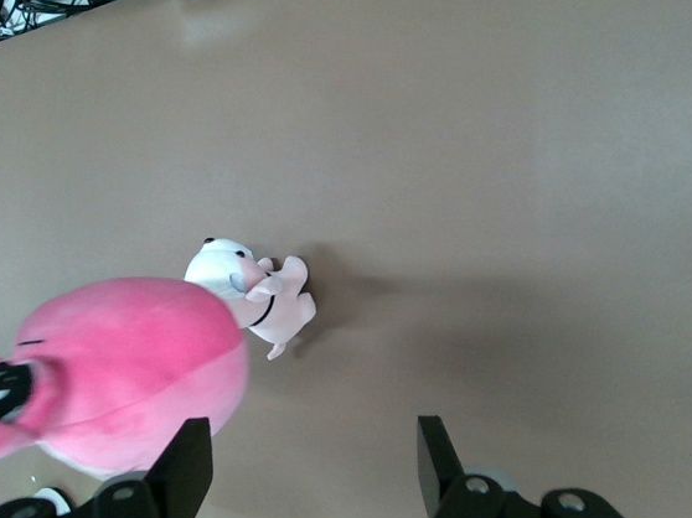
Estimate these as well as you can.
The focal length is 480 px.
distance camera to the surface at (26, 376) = 275 mm
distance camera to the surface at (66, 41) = 869 mm
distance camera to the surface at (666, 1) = 461 mm
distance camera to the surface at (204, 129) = 742 mm
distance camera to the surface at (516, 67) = 528 mm
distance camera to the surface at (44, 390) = 277 mm
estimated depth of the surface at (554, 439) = 553 mm
